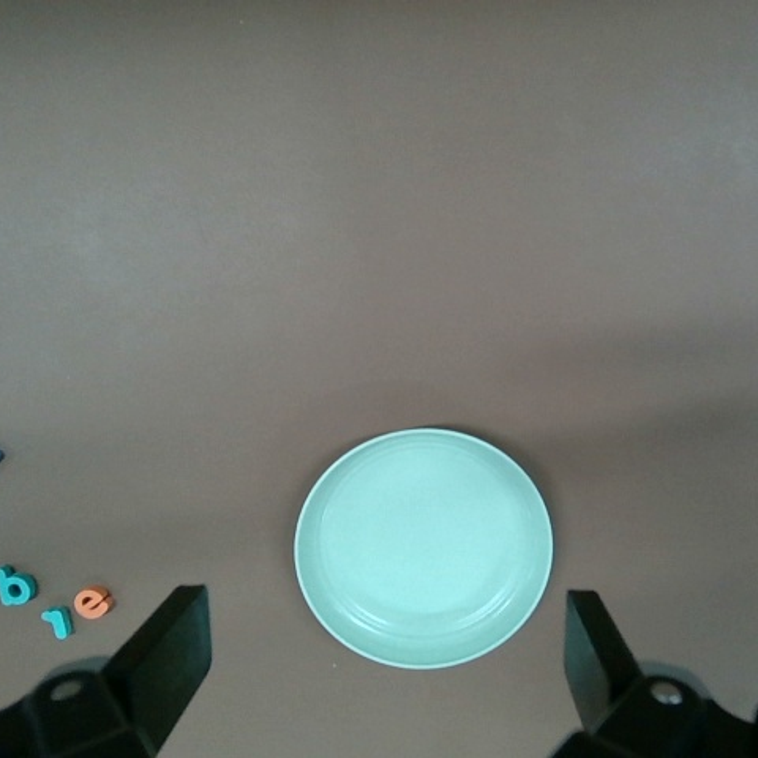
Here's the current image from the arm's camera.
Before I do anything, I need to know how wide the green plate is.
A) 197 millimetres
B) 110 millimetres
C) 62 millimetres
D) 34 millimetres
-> A
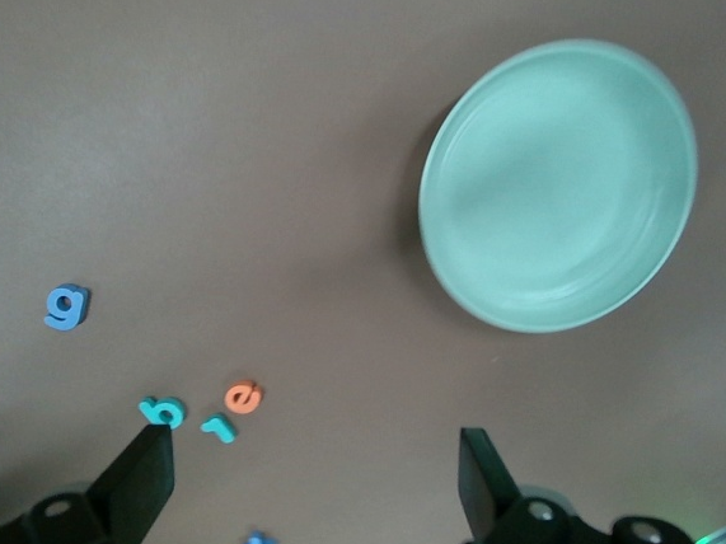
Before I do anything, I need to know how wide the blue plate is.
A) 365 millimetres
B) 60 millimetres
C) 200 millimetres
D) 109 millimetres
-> C
